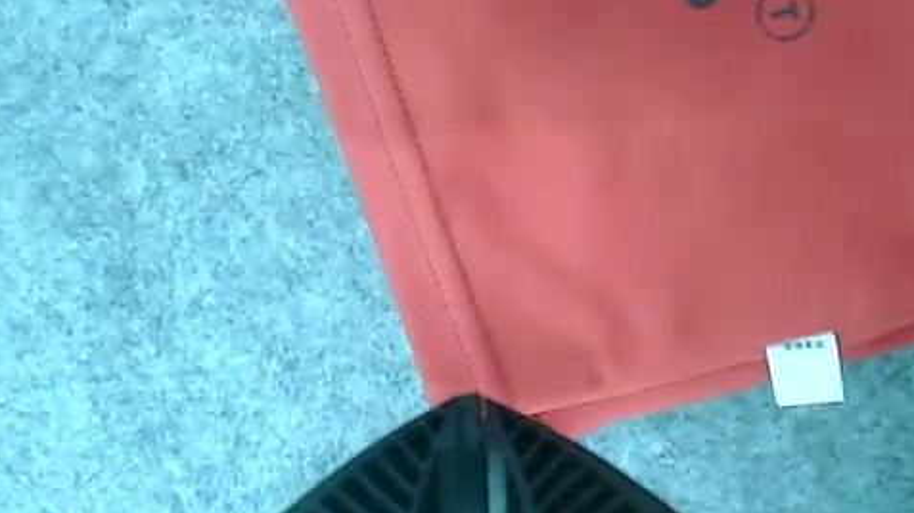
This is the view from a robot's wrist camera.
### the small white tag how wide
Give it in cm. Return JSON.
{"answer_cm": 1.5}

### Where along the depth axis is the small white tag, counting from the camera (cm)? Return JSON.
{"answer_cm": 19.4}

